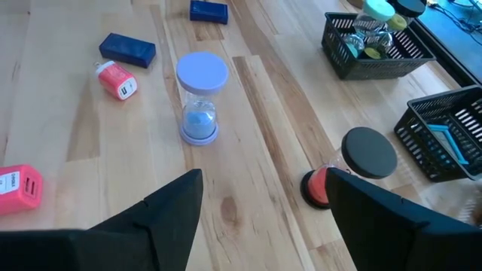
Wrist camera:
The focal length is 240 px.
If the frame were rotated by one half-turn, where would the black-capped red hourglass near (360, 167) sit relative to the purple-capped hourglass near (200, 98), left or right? Left
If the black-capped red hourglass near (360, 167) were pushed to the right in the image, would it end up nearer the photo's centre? No
